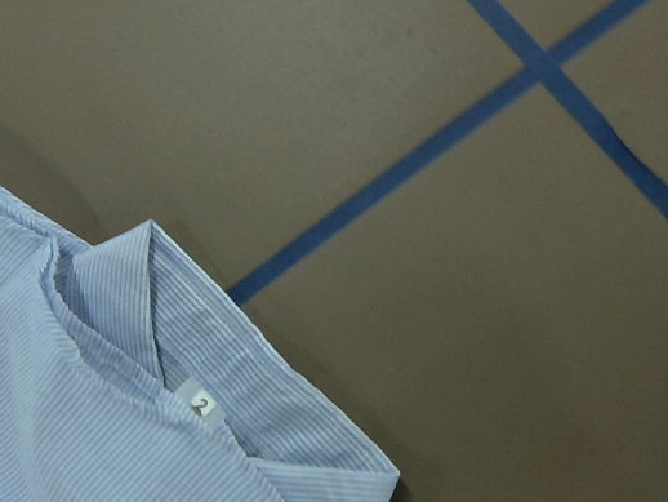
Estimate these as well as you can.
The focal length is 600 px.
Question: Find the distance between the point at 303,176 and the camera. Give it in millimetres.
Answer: Close to 278 mm.

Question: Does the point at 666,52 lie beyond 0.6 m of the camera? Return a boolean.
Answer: False

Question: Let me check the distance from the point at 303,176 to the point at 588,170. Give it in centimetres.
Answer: 12.3 cm

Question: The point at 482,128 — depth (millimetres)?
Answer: Somewhere near 269 mm.

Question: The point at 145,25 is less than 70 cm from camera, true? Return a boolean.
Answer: True

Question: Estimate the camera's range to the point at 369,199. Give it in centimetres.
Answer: Depth: 27.1 cm.

